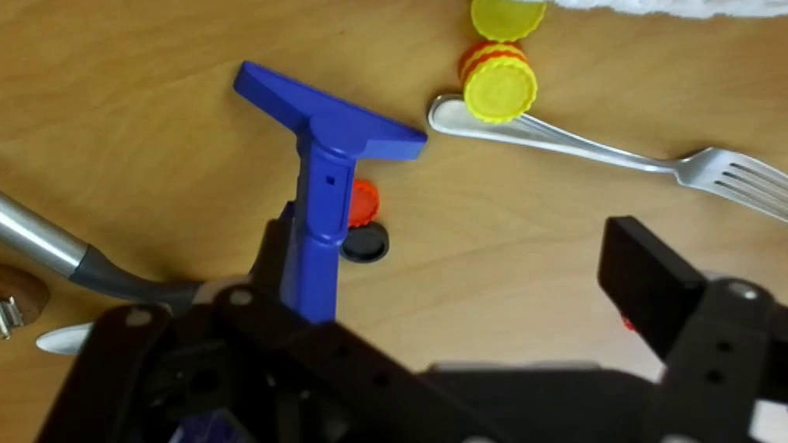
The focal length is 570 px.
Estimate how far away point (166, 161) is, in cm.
31.6
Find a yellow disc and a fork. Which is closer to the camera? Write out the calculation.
Yellow disc: at (506, 19), depth: about 25.2 cm
Fork: at (721, 172), depth: about 31.2 cm
Depths: 25.2 < 31.2
Closer to the camera: yellow disc
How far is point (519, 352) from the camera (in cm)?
43.0
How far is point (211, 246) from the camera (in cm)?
36.0
